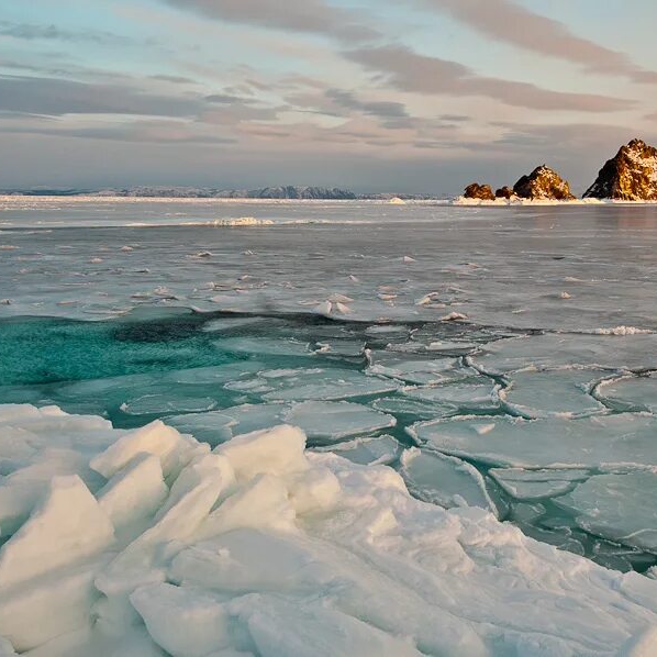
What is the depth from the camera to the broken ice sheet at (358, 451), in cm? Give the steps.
Edge pixels: (314, 449), (402, 449)
Real size across the view ~ 41.5 cm
Apparent size = 402 - 314 = 88 px
Focal length ~ 740 px
Depth = focal length * real size / apparent size = 740 * 41.5 / 88 = 349.0 cm
